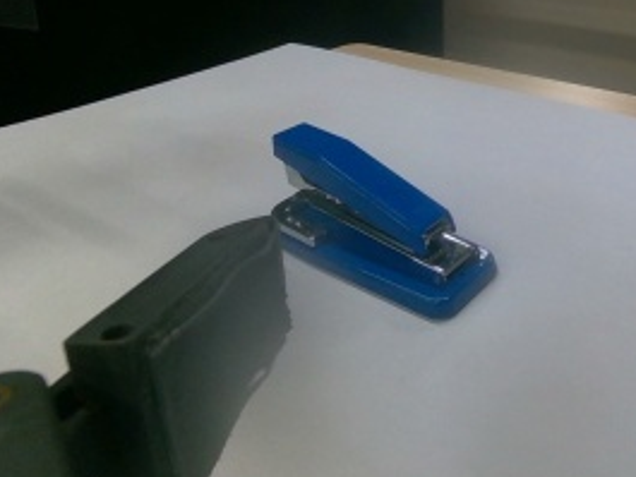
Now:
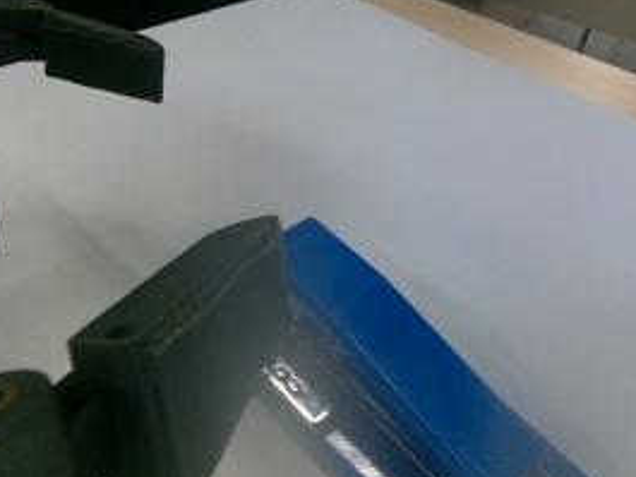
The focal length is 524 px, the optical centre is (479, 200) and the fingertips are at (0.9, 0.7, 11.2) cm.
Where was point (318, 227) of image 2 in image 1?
[309, 128]
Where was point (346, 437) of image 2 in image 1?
[339, 247]
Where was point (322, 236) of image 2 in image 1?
[311, 132]
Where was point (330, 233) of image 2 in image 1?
[317, 130]
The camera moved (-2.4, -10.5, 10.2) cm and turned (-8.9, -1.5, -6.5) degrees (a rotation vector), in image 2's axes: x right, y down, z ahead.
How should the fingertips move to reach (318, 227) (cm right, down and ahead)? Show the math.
In image 1: (309, 128)
Lens distortion: small
With the camera's turn undone = (309, 128) rotated by (8.9, 1.5, 6.5) degrees = (332, 25)
Disparity in y = 25 − 227 = -202 px
Pixels from centre = 25 − 200 = -175 px
Depth = (focal length × move down − pixels from centre × move ahead) / disparity = (524 × (-10.5) − (-175) × 10.2) / (-202) = (-5502 − (-1785)) / (-202) = -3717 / (-202) = 18.4 cm
Right of the camera = (x − centre x) × depth / focal length = (318 − 479) × 18.4 / 524 = -5.7 cm
Down from the camera = (y − centre y) × depth / focal length = (227 − 200) × 18.4 / 524 = 0.9 cm
Offset = (right, down, depth) − fingertips = (-5.7, 0.9, 18.4) − (0.9, 0.7, 11.2) = (-6.6, 0.2, 7.2) cm
Would the fingertips close on that exact spot? no
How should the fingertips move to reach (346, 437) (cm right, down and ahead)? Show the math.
In image 1: (339, 247)
Lens distortion: small
With the camera's turn undone = (339, 247) rotated by (8.9, 1.5, 6.5) degrees = (354, 150)
Disparity in y = 150 − 437 = -287 px
Pixels from centre = 150 − 200 = -50 px
Depth = (focal length × move down − pixels from centre × move ahead) / disparity = (524 × (-10.5) − (-50) × 10.2) / (-287) = (-5502 − (-510)) / (-287) = -4992 / (-287) = 17.4 cm
Right of the camera = (x − centre x) × depth / focal length = (346 − 479) × 17.4 / 524 = -4.4 cm
Down from the camera = (y − centre y) × depth / focal length = (437 − 200) × 17.4 / 524 = 7.9 cm
Offset = (right, down, depth) − fingertips = (-4.4, 7.9, 17.4) − (0.9, 0.7, 11.2) = (-5.3, 7.2, 6.2) cm
Would the fingertips close on that exact spot? no
